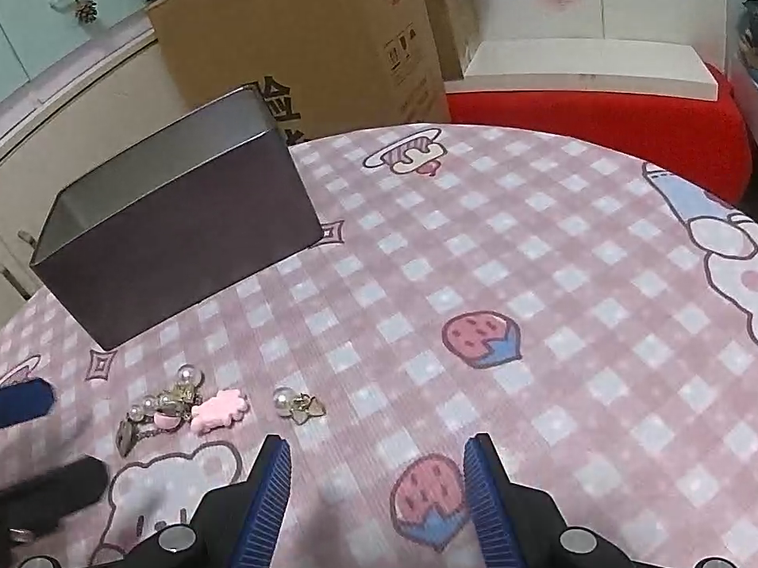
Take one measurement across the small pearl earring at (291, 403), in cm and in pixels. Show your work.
Real size ≈ 2.0 cm
Edge pixels: (273, 395), (320, 417)
Size in pixels = √((320 − 273)² + (417 − 395)²) = 52 px
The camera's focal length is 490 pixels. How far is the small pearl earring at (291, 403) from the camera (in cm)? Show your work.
Distance from the camera = focal length × real size / size in pixels = 490 × 2.0 / 52 = 18.8 cm
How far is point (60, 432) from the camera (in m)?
0.216
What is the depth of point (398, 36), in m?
0.796
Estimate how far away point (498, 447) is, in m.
0.157
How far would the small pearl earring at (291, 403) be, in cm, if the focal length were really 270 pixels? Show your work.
Distance from the camera = focal length × real size / size in pixels = 270 × 2.0 / 52 = 10.4 cm
